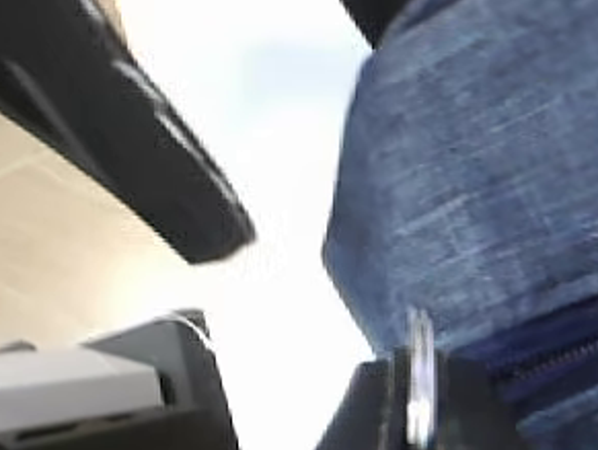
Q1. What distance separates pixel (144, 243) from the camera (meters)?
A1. 1.191 meters or so.

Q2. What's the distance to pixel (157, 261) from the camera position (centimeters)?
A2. Looks like 118.0 centimeters.

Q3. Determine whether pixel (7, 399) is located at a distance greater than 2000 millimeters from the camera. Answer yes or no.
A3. no

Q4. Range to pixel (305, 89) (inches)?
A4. Its depth is about 14.4 inches.

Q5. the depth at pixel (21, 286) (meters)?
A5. I'd estimate 1.232 meters.

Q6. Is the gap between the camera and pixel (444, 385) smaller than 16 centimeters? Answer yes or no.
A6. yes

